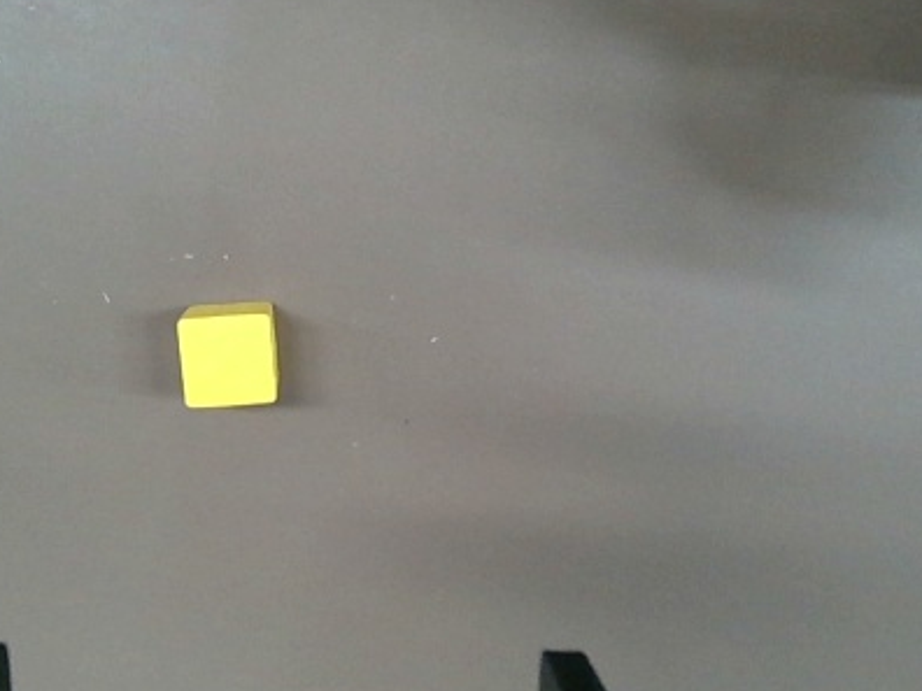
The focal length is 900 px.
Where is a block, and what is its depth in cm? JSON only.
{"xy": [231, 354], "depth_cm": 48.0}
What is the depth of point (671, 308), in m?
0.53
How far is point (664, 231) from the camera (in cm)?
52.2
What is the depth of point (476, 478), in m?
0.55
